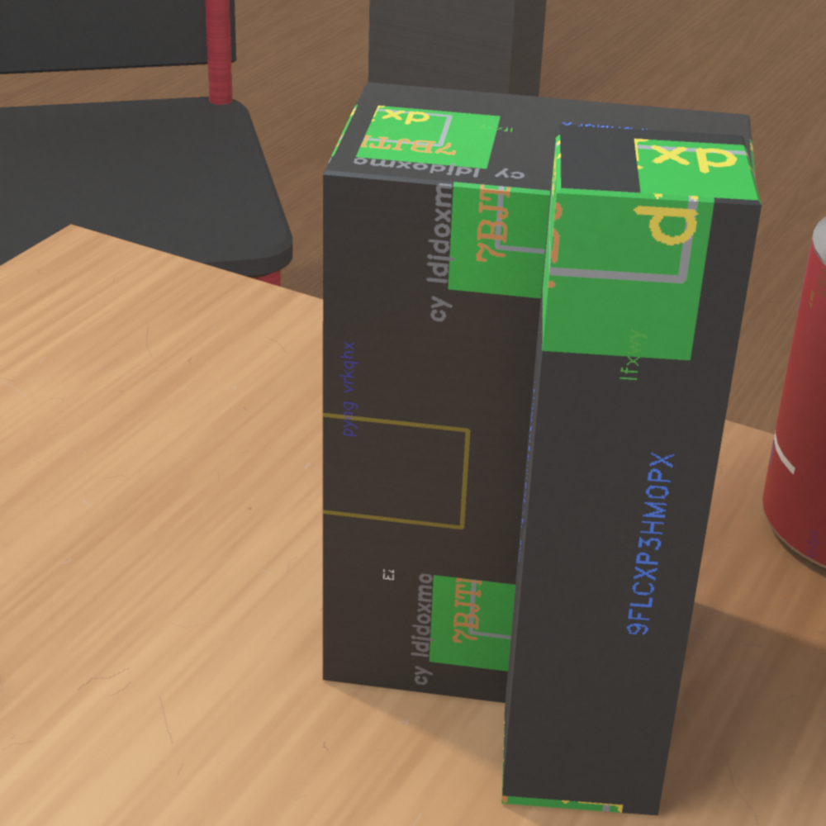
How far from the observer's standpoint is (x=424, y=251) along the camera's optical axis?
382 millimetres

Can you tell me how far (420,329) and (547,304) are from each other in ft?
0.198

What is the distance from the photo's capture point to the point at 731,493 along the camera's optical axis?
55.3cm

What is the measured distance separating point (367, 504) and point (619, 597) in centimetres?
7.9

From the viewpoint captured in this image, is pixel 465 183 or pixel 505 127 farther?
pixel 505 127

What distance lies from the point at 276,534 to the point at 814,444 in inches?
7.05

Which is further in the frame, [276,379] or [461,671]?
[276,379]

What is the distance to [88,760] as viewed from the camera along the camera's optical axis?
1.428 ft

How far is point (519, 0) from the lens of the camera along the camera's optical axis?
2717mm

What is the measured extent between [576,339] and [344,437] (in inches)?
3.64

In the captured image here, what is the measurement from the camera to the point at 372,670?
45.9 centimetres

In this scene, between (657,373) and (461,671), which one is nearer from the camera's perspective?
(657,373)

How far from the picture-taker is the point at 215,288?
66.7 centimetres

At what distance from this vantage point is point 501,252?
37.9cm

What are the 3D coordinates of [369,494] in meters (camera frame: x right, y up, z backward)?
(-0.012, -0.022, -0.425)

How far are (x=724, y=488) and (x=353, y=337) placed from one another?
0.207 meters

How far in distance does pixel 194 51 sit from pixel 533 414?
5.006 feet

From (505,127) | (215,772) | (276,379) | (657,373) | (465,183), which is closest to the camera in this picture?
(657,373)

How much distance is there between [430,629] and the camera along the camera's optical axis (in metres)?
0.448

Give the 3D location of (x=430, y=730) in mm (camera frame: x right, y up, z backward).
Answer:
(5, -92, -449)

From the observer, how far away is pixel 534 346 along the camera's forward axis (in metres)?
0.392

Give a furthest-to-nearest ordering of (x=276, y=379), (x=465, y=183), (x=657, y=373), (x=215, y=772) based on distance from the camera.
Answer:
(x=276, y=379), (x=215, y=772), (x=465, y=183), (x=657, y=373)

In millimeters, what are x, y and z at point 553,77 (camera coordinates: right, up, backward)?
(290, 697, -3227)
